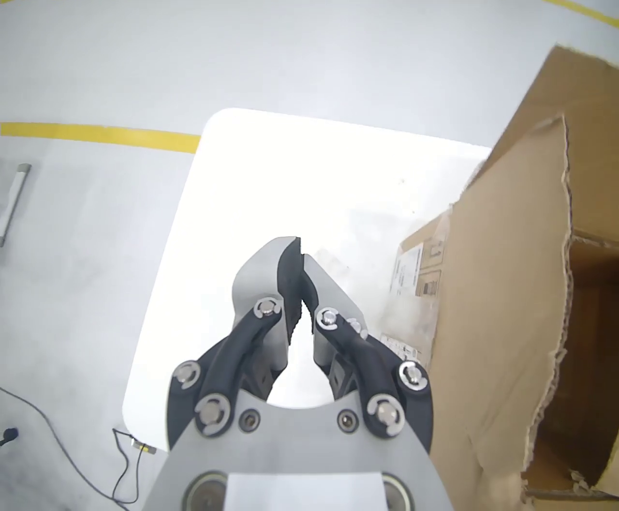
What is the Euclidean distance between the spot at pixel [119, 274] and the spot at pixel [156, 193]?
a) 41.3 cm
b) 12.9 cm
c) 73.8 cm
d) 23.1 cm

a

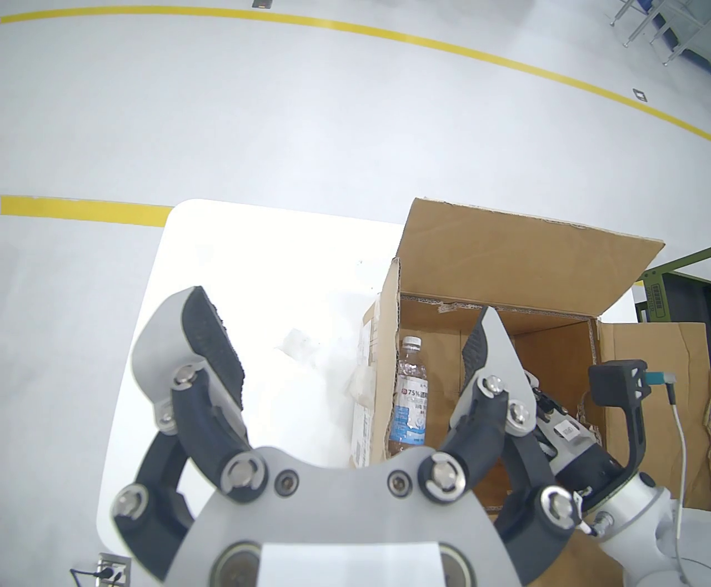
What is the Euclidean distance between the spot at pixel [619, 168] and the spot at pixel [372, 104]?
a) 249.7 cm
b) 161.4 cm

b

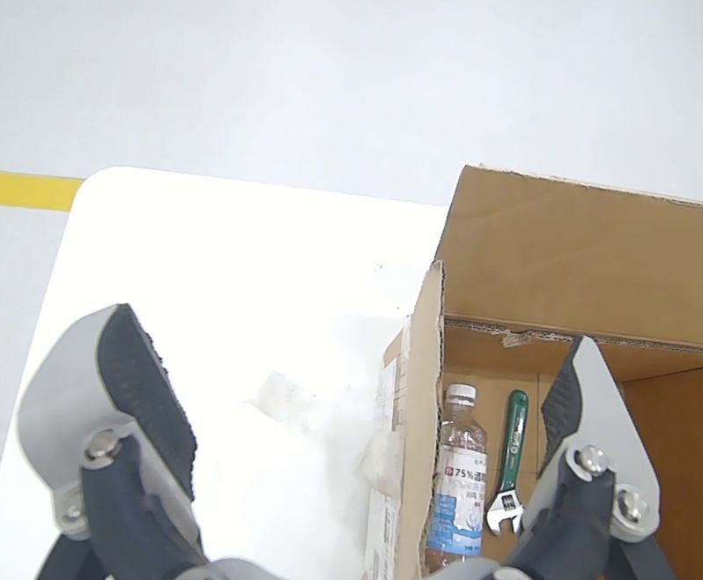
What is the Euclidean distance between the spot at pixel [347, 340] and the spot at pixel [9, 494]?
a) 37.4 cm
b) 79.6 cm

a

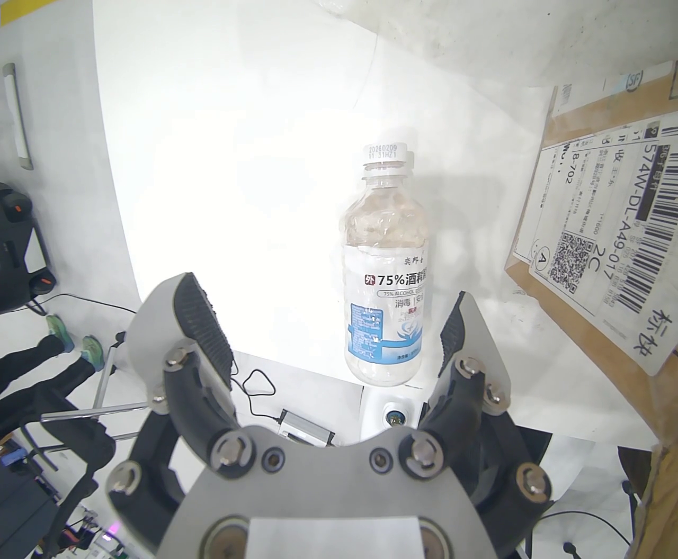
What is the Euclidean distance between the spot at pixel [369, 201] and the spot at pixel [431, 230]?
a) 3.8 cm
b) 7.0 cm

b

